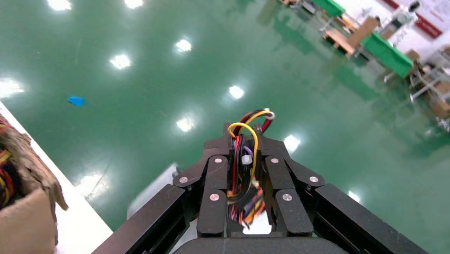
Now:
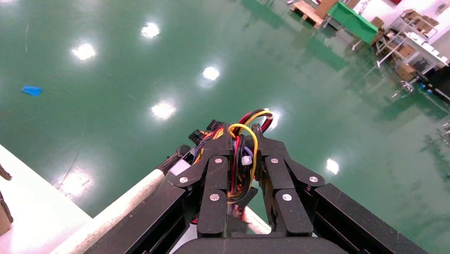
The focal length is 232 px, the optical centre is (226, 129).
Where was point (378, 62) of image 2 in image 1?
[411, 96]
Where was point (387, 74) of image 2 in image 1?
[420, 109]
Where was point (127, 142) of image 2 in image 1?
[154, 157]
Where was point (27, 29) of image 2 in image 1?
[79, 44]
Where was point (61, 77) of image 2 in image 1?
[101, 89]
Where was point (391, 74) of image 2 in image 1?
[425, 109]
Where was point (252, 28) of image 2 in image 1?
[282, 53]
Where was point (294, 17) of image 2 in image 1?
[325, 44]
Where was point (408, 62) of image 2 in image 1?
[444, 99]
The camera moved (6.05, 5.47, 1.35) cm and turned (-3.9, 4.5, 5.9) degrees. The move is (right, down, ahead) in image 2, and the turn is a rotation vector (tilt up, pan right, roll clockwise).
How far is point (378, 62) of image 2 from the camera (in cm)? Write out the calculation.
Match in image 1: (411, 96)
Lens distortion: small
Without the rotation = (411, 96) rotated by (3.9, -4.5, -5.9) degrees = (380, 65)
Parallax in y = 65 - 62 = 3 px, too small to triangulate
Depth ~ 618.3 cm
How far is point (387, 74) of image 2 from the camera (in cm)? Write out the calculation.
Match in image 1: (420, 109)
Lens distortion: small
Without the rotation = (420, 109) rotated by (3.9, -4.5, -5.9) degrees = (389, 77)
Parallax in y = 77 - 74 = 3 px, too small to triangulate
Depth ~ 594.3 cm
